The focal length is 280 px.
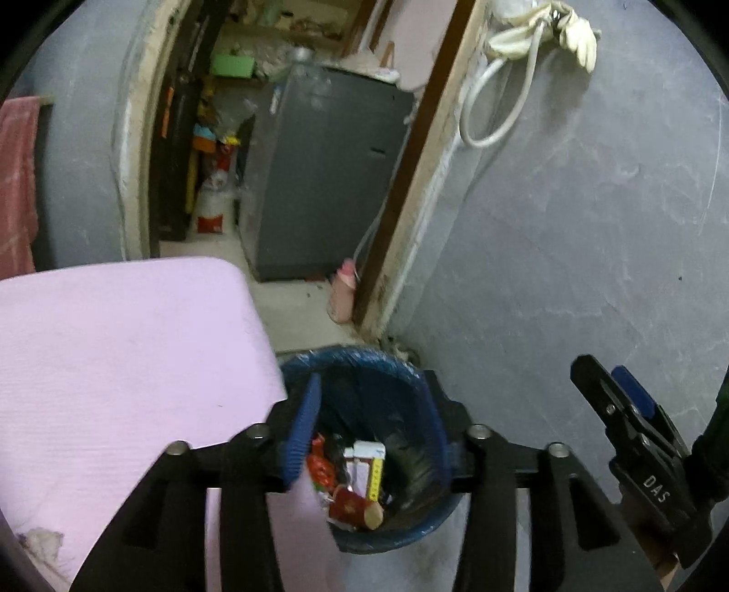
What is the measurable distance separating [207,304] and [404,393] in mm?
292

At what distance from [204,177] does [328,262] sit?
2.743 ft

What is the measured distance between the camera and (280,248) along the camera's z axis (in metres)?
1.017

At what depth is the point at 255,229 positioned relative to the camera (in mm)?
982

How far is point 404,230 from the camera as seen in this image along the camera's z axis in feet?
2.509

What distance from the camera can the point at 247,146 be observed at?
1.162 m

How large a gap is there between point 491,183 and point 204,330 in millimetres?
725

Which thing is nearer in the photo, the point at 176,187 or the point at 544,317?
the point at 544,317

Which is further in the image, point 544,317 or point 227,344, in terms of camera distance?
point 544,317

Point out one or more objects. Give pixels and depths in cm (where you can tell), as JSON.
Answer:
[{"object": "pink bed", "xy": [123, 364]}, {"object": "small white box", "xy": [369, 456], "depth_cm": 45.0}, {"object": "blue trash bin", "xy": [401, 378], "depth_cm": 39.1}, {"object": "red can", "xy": [351, 506], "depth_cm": 37.4}]

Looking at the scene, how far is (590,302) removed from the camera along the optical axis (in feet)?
1.440

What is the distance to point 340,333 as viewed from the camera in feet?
3.253

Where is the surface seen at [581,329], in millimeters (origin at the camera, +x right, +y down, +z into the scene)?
(452, 48, 459)

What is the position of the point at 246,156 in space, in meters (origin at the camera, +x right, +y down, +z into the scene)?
(-0.571, -0.719, 1.111)

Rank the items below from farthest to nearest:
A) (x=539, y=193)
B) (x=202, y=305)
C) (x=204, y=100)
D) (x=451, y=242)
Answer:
(x=204, y=100), (x=451, y=242), (x=539, y=193), (x=202, y=305)

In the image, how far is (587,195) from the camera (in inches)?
16.31

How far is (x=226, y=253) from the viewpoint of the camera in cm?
118.0

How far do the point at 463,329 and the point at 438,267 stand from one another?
20.8cm
